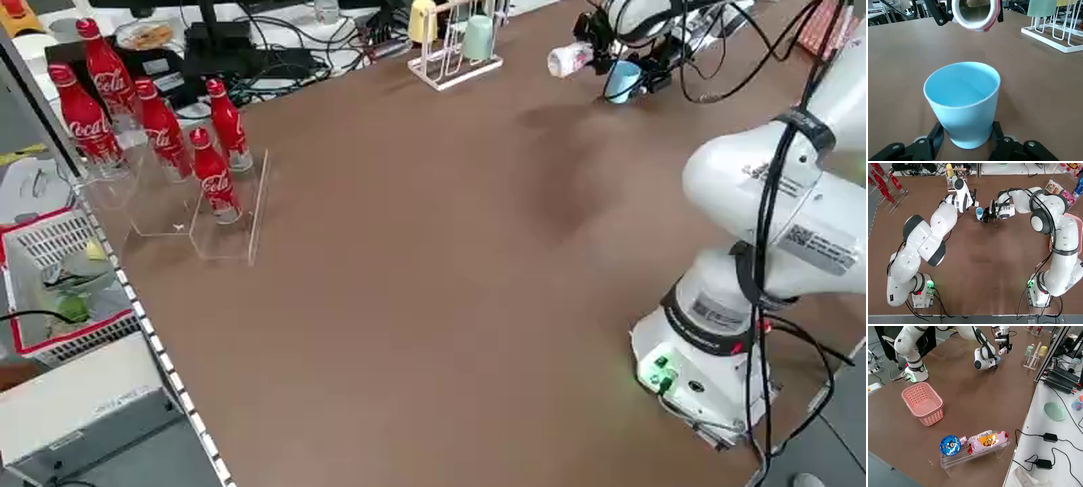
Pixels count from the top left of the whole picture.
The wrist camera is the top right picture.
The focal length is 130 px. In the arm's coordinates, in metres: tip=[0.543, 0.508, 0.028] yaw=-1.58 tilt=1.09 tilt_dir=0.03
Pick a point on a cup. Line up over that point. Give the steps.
Cup: at (964, 101)
Where the gripper would land: (971, 137)
Gap right in the picture ≈ -0.006 m
Gap up in the picture ≈ 0.035 m
Picture right, in the arm's axes = (cos(yaw), sin(yaw)) = (cos(-1.58), sin(-1.58)) = (-0.009, -1.000)
Picture up, in the arm's axes = (-sin(yaw), cos(yaw)) = (1.000, -0.009)
Move = gap right × picture right + gap up × picture up = -0.006 × (-0.009, -1.000) + 0.035 × (1.000, -0.009) = (0.035, 0.006) m
Goal = tip + move = (0.543, 0.508) + (0.035, 0.006) = (0.578, 0.514) m
Distance to move = √(0.035² + 0.006²) = 0.036 m
Lined up before moving (within 0.02 m)? 0.036 ≥ 0.02, so no
